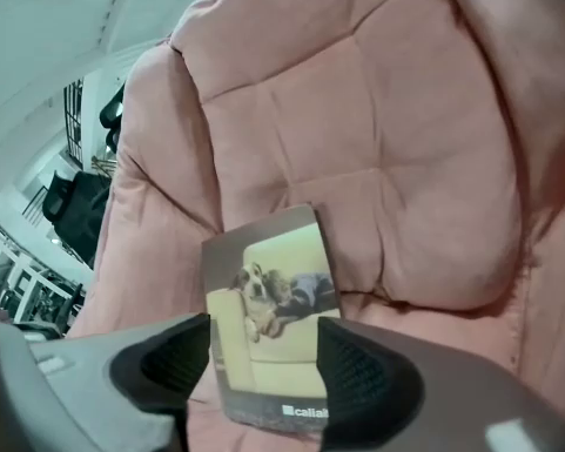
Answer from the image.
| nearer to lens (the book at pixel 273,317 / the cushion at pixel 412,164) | the cushion |
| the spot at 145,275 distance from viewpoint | 20.1 cm |
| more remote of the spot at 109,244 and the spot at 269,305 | the spot at 109,244 |
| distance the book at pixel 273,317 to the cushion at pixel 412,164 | 19.6 cm |
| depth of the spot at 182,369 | 5.9 cm |
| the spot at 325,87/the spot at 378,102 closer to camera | the spot at 378,102 |
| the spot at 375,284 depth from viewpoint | 19.0 cm |
